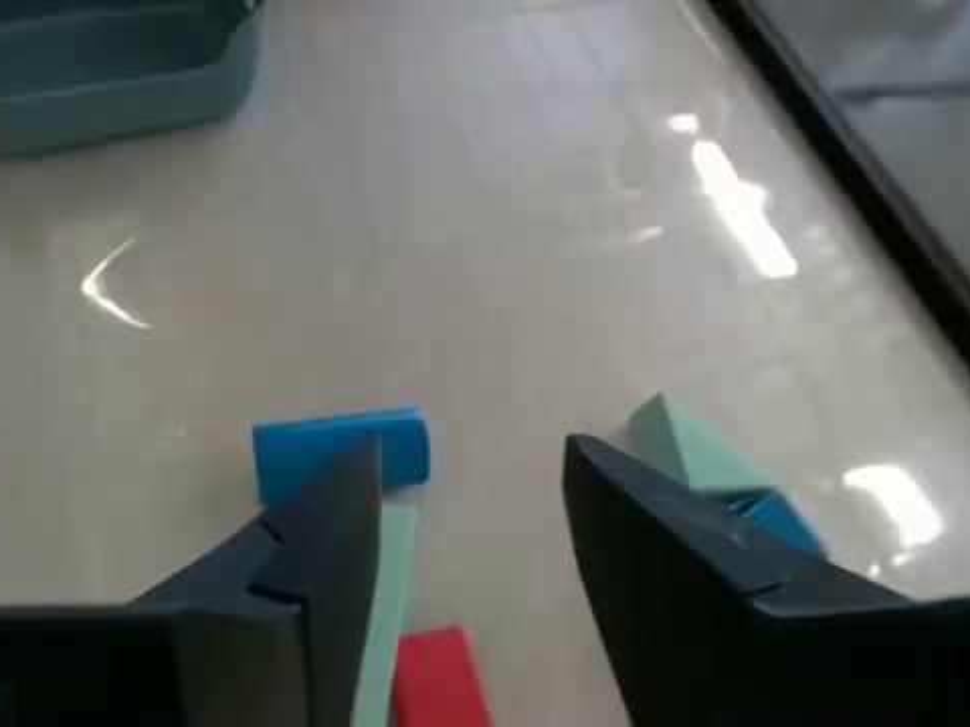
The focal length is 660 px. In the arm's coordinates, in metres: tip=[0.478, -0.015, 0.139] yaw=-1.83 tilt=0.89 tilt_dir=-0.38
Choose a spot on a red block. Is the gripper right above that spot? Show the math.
Red block: at (441, 677)
Where the gripper would land: (395, 609)
Offset right in the picture ≈ 0.014 m
Offset up in the picture ≈ -0.022 m
Picture right, in the arm's axes = (cos(yaw), sin(yaw)) = (cos(-1.83), sin(-1.83)) = (-0.256, -0.967)
Picture up, in the arm's axes = (-sin(yaw), cos(yaw)) = (0.967, -0.256)
Move = offset right × picture right + offset up × picture up = 0.014 × (-0.256, -0.967) + (-0.022) × (0.967, -0.256) = (-0.025, -0.008) m
Target = tip + move = (0.478, -0.015) + (-0.025, -0.008) = (0.453, -0.023) m
Length of the move = √((-0.025)² + (-0.008)²) = 0.026 m
Lined up (within 0.02 m)? 0.026 ≥ 0.02, so no
